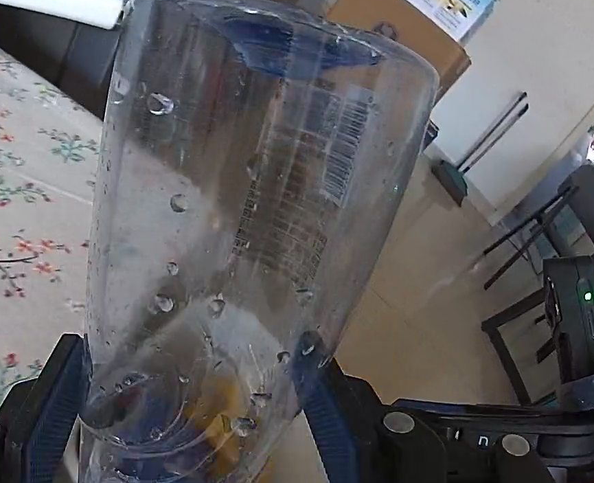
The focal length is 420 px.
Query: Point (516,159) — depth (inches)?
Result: About 97.2 inches
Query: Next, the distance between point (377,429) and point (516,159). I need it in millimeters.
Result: About 2852 millimeters
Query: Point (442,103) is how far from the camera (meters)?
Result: About 2.490 meters
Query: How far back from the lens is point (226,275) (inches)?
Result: About 3.1 inches
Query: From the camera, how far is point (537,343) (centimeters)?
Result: About 187.4 centimeters
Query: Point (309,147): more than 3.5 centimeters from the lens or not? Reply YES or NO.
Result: YES
